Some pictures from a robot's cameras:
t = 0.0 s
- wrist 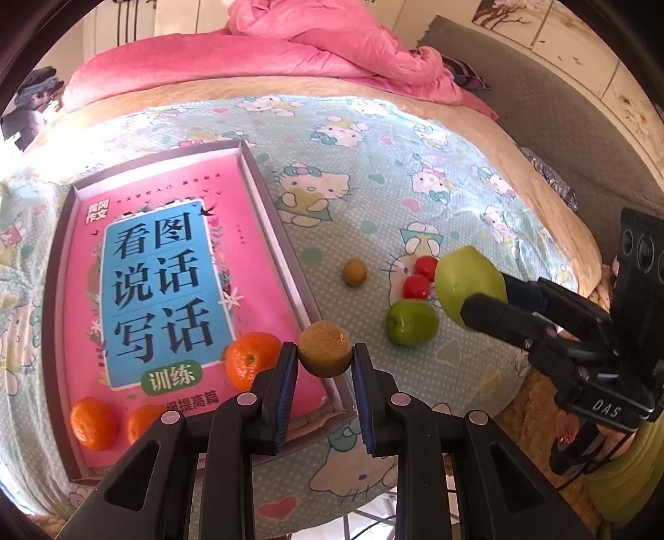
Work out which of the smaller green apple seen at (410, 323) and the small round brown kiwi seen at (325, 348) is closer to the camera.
Closer: the small round brown kiwi
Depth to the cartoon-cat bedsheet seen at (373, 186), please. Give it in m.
0.323 meters.
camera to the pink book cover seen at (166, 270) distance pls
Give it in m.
Somewhere near 0.187 meters.
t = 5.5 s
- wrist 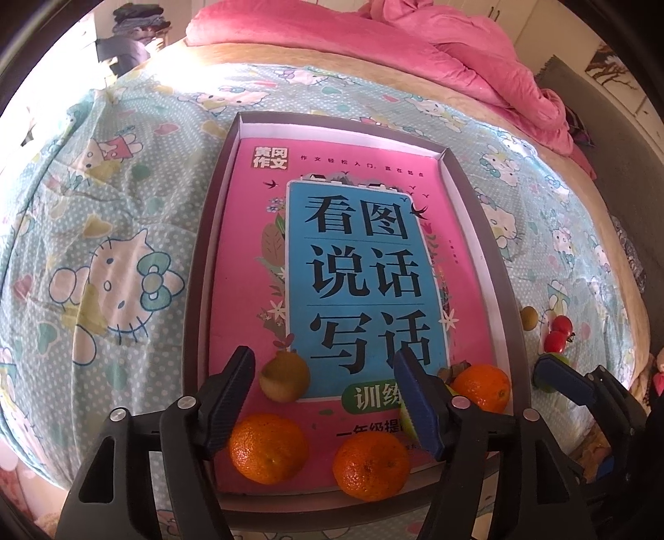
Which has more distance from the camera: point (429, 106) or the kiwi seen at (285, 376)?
The farther one is point (429, 106).
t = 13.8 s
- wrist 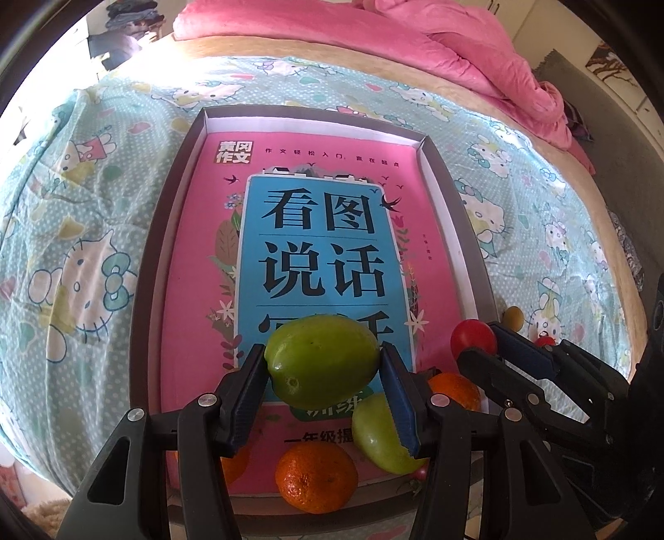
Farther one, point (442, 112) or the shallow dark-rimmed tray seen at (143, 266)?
It would be point (442, 112).
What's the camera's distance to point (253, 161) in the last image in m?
Looks like 0.192 meters.
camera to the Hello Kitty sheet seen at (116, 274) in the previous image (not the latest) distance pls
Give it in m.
Estimated at 0.141 meters.
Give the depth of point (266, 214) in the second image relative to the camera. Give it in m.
Looks like 0.181 meters.
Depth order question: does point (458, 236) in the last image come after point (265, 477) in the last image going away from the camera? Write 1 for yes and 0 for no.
1
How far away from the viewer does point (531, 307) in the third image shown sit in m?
The camera is 0.217 meters from point (531, 307) in the third image shown.
